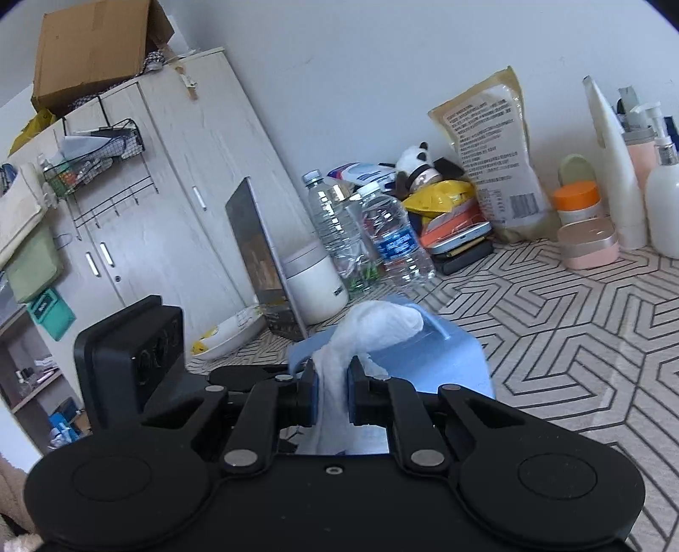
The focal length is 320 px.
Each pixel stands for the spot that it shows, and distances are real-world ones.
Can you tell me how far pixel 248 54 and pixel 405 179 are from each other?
0.884m

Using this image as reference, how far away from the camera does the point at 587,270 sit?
246 mm

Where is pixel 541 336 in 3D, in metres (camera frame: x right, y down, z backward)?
(0.167, 0.033, -0.216)

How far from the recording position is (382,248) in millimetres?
432

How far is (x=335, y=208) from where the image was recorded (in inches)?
19.64

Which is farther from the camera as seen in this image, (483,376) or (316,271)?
(316,271)

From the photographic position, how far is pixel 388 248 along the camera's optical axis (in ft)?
1.395

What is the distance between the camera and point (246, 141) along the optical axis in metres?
1.040

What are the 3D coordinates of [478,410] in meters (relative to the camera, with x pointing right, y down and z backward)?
(0.041, 0.033, -0.080)

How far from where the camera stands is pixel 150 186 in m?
0.887

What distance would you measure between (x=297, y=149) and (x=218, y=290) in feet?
1.785

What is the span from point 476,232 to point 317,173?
0.261m

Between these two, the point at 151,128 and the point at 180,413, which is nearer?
the point at 180,413

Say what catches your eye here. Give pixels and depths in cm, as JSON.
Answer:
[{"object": "wipe", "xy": [374, 327], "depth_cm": 13.6}]

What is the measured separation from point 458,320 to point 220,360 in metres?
0.447

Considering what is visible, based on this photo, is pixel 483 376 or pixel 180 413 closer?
pixel 180 413

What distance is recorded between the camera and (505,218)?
37.9cm

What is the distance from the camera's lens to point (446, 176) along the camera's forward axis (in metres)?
0.522
